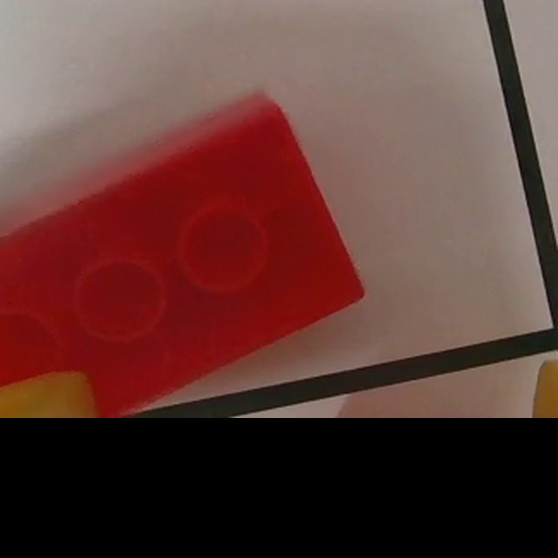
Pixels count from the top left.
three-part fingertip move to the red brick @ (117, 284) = 0.028 m left, 0.012 m up and 0.010 m forward
